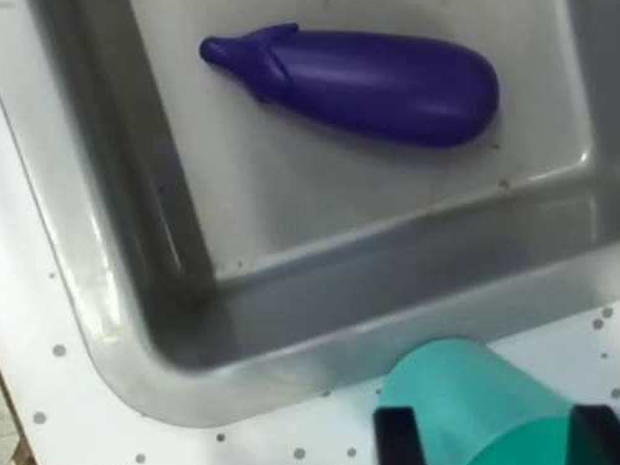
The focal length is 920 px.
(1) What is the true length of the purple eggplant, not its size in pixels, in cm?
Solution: around 8.4 centimetres
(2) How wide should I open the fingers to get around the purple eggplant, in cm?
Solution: around 2.7 centimetres
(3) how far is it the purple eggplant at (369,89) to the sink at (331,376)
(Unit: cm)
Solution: around 8.5 centimetres
